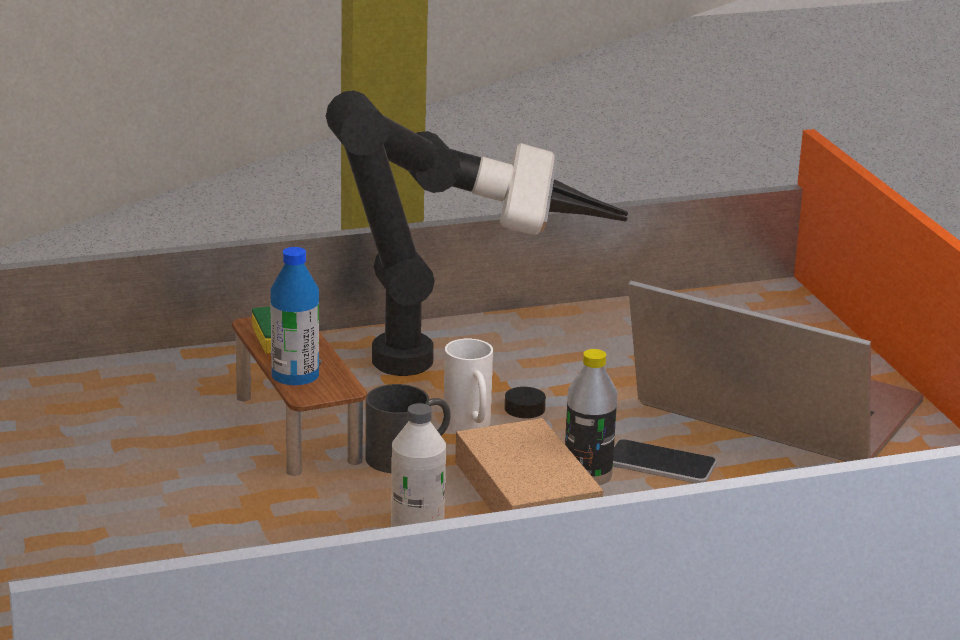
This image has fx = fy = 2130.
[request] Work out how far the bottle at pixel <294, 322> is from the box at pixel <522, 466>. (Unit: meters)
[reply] Just about 0.35 m.
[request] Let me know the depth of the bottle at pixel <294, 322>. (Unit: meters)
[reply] It's about 2.78 m away.
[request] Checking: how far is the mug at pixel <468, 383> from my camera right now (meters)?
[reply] It's about 2.92 m away.
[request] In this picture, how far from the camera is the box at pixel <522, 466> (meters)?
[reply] The camera is 2.77 m from the box at pixel <522, 466>.
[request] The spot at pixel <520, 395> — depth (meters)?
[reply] The depth is 3.01 m.
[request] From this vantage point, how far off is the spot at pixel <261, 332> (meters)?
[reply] Roughly 2.91 m.
